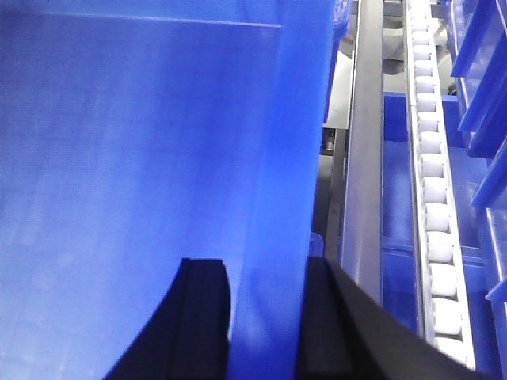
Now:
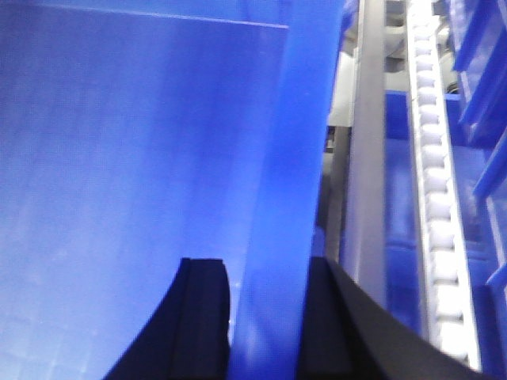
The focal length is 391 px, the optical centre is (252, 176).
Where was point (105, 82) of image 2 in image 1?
[107, 85]
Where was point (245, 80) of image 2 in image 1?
[246, 82]
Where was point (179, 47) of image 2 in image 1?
[180, 49]
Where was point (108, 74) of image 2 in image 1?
[109, 77]
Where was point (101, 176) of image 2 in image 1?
[103, 178]
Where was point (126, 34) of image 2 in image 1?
[127, 37]
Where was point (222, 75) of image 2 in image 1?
[223, 78]
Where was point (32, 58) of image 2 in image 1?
[33, 60]
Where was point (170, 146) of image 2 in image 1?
[172, 148]
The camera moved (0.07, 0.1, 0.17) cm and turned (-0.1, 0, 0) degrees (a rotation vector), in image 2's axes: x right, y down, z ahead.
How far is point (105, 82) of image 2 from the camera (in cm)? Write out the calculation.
Match in image 1: (107, 85)
Lens distortion: small
Without the rotation = (107, 85) rotated by (0.1, 0, 0) degrees = (107, 84)
Disparity in x = 107 - 105 = 2 px, too small to triangulate
Depth ≈ 30.0 cm
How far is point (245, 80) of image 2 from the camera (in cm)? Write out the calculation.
Match in image 1: (246, 82)
Lens distortion: small
Without the rotation = (246, 82) rotated by (0.1, 0, 0) degrees = (246, 81)
Disparity in x = 246 - 245 = 1 px, too small to triangulate
Depth ≈ 29.8 cm
